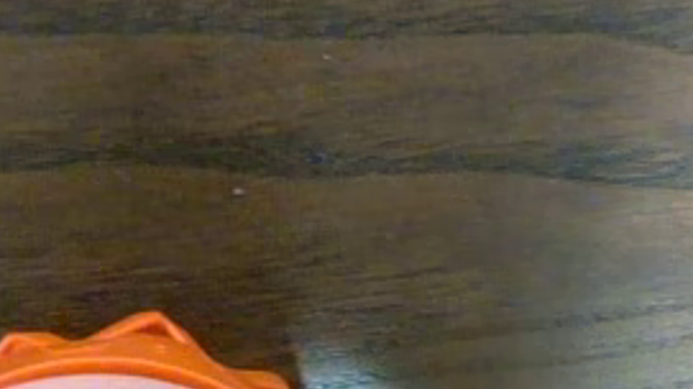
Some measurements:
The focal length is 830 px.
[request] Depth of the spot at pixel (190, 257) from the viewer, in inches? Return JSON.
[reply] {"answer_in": 3.6}
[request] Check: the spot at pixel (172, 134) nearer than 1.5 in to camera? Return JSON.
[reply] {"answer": false}
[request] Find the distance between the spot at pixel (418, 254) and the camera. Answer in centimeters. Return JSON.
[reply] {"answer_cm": 9.7}
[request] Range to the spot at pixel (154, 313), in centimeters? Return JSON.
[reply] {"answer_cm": 9.2}
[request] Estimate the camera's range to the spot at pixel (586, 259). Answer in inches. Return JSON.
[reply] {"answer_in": 4.0}
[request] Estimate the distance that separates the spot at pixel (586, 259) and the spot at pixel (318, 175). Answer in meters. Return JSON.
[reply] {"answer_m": 0.033}
